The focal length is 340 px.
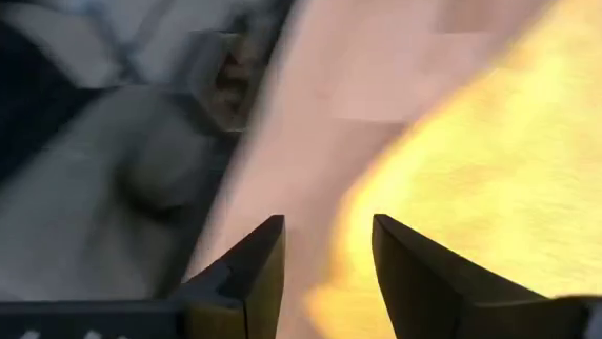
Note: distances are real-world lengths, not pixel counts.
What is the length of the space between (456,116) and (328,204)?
0.08 metres

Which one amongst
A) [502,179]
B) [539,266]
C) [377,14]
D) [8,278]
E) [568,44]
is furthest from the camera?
[8,278]

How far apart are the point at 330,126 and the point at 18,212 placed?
1.656 feet

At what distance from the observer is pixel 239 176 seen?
202mm

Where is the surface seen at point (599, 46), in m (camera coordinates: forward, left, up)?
(0.180, -0.157, 0.065)

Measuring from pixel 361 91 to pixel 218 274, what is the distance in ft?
0.55

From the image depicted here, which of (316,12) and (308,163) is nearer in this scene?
(308,163)

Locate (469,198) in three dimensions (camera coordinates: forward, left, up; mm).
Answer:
(158, -78, -13)

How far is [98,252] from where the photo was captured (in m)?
0.43

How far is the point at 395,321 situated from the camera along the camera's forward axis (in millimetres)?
87

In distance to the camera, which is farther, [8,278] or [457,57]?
[8,278]

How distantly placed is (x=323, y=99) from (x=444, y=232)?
10.6 centimetres

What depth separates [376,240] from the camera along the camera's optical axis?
0.10 metres

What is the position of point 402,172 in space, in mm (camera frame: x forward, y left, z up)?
(174, -52, -1)

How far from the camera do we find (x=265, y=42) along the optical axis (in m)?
0.25

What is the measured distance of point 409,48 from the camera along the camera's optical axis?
0.21m

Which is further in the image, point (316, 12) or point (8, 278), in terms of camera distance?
point (8, 278)

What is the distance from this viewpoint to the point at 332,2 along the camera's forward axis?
260mm

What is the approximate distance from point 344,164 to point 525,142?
0.09 metres

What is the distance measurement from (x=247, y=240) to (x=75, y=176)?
50.8 centimetres

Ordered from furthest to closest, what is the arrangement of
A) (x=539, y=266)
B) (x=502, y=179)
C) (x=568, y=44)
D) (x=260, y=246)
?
(x=568, y=44) > (x=502, y=179) > (x=539, y=266) > (x=260, y=246)

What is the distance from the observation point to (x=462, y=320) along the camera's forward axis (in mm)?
58

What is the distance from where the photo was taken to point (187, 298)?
0.187ft
